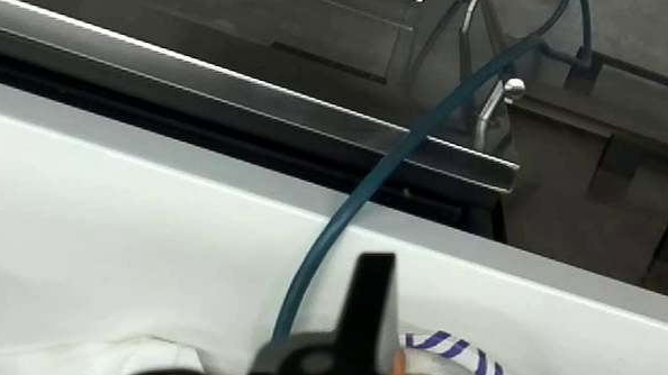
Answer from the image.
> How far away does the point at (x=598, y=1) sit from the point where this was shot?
approx. 120.4cm
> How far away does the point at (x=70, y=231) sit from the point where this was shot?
approx. 44.5cm
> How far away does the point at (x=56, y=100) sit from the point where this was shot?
approx. 48.0cm
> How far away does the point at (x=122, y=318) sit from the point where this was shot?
approx. 45.9cm
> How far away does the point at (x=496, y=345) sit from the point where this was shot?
approx. 43.5cm
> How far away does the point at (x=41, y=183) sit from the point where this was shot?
approx. 43.8cm
